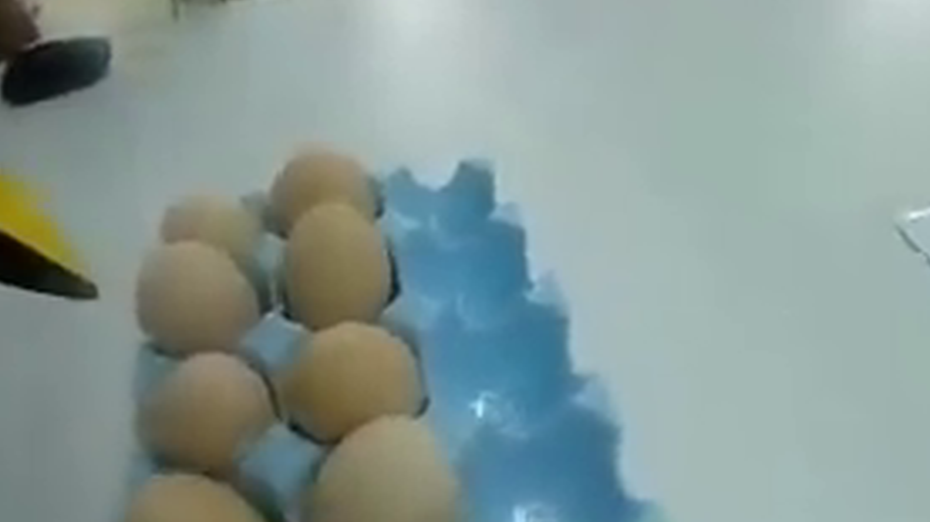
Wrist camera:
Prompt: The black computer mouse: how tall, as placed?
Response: As it sits, the black computer mouse is 28 mm tall.

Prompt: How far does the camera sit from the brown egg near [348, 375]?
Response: Relative to the camera, the brown egg near [348, 375] sits at a depth of 191 mm.

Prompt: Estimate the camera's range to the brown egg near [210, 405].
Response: The brown egg near [210, 405] has a depth from the camera of 184 mm.

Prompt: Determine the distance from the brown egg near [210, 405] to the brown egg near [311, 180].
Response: Measured in 3D, the distance from the brown egg near [210, 405] to the brown egg near [311, 180] is 111 mm.

